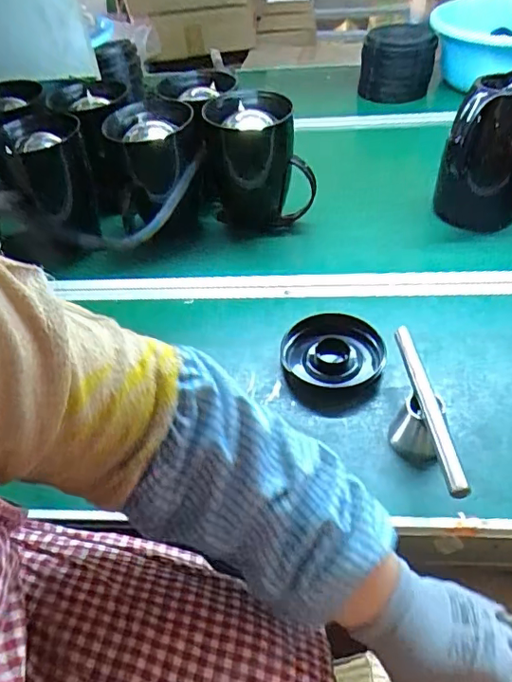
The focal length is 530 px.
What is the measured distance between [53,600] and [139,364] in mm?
188

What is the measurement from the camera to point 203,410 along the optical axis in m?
0.342

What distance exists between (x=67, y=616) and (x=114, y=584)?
1.41 inches

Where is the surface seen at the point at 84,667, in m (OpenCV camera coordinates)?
(-0.110, 0.210, 0.340)

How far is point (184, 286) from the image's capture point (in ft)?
2.516

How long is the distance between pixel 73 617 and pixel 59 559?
0.177 feet

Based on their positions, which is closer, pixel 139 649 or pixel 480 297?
pixel 139 649

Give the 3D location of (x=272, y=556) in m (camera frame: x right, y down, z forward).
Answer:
(0.011, 0.142, 0.348)

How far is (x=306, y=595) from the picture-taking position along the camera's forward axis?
341 mm

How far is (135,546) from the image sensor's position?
45.3 cm

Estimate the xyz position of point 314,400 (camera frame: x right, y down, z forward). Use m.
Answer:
(0.067, 0.068, 0.610)

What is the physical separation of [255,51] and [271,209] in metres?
1.191

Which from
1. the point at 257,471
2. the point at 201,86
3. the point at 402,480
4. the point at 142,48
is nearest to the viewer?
the point at 257,471

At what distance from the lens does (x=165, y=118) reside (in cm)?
78.8

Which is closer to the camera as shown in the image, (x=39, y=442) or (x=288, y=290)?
(x=39, y=442)

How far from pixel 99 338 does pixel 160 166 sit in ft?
1.748

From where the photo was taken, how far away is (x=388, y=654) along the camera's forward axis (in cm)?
35.7

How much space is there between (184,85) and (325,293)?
45.7 cm

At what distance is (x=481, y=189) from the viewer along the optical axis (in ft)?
2.811

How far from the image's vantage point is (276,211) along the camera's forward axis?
0.903 meters

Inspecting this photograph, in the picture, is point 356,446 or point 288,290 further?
point 288,290

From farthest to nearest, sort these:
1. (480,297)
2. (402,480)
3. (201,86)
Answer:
(201,86) > (480,297) > (402,480)

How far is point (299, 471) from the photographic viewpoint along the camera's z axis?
35.4 centimetres
